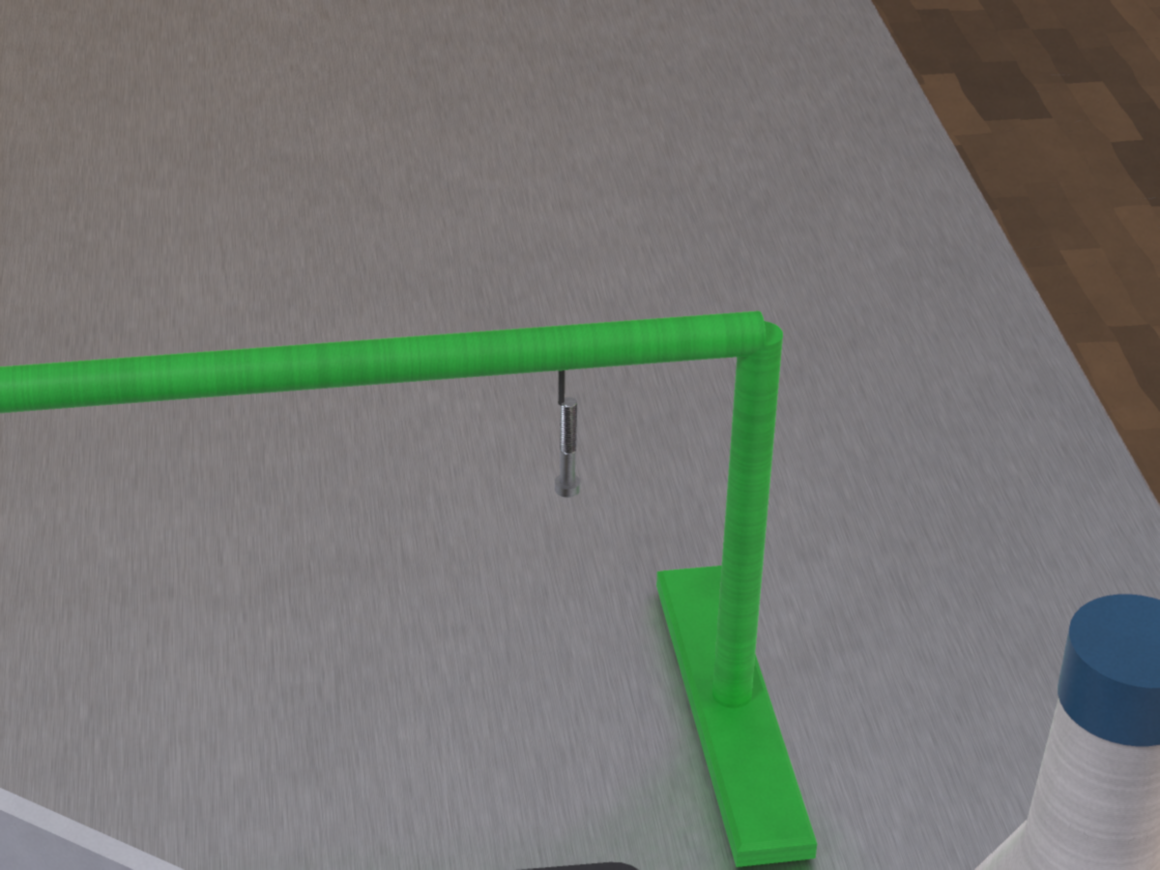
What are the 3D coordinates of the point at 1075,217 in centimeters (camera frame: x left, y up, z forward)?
(-66.0, 28.9, 297.3)

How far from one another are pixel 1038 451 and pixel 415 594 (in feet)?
0.988

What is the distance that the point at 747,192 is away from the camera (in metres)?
1.215

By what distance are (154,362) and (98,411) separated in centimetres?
31.2

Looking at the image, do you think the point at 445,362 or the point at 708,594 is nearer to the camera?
the point at 445,362

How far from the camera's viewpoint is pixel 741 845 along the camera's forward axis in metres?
0.817

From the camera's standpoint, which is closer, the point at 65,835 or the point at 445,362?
the point at 65,835

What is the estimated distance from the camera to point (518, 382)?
1069mm

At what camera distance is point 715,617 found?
0.917 metres

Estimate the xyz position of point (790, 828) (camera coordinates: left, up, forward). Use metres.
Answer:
(-0.078, -0.145, 0.823)

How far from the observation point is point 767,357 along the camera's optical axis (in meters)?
0.775

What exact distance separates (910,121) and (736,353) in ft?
1.805

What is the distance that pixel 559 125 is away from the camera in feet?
4.174

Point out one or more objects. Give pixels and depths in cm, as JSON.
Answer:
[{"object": "bolt", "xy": [567, 450], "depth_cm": 79.1}]

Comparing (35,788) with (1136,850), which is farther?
(35,788)

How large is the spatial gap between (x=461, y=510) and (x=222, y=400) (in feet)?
0.463

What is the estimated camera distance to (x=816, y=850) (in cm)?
82.2

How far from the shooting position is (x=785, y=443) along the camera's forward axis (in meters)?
1.034
